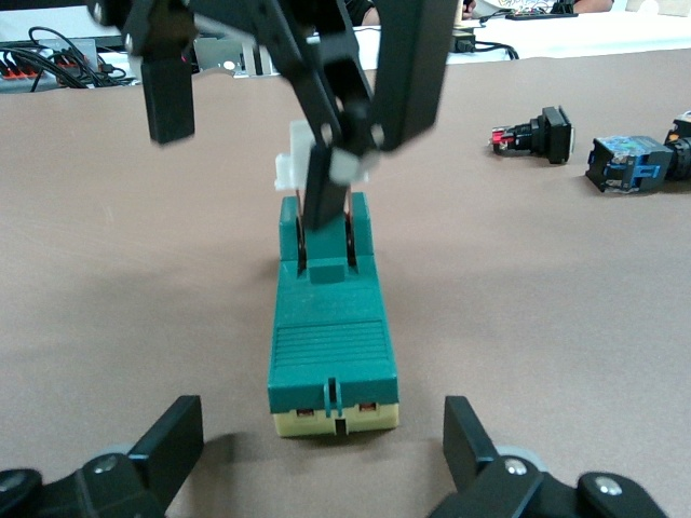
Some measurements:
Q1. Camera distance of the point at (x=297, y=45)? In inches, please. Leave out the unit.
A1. 5.4

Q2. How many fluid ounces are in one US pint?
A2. 16 US fluid ounces

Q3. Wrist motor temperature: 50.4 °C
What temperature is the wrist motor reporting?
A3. 50.4 °C

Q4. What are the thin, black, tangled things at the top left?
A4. They are electrical cables.

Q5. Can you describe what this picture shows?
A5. A teal plastic device with a cream-coloured end lies on a brownish surface among black robot parts, with small black and blue electrical components to the right and cables at the back.

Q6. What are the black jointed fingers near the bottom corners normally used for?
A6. Gripping and holding objects

